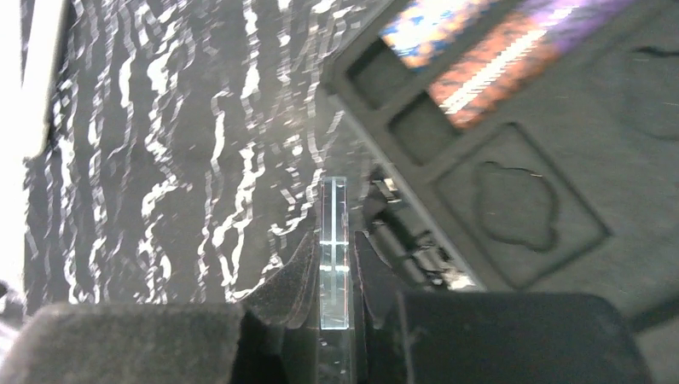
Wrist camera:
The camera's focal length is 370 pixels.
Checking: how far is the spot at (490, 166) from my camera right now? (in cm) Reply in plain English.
Roughly 25.5 centimetres from the viewpoint.

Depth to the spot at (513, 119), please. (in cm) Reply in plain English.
Looks like 23.0 centimetres.

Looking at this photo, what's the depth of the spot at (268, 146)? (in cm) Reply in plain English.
About 36.2 centimetres.

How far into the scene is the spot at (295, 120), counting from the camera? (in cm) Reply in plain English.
About 34.9 centimetres.

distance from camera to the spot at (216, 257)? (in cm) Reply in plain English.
Approximately 39.7 centimetres.

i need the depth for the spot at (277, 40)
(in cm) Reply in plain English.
Roughly 35.0 centimetres from the viewpoint.

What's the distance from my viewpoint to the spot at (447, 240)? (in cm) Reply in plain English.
It's 25.0 centimetres away.

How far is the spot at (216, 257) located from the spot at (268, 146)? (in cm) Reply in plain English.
13.5 centimetres

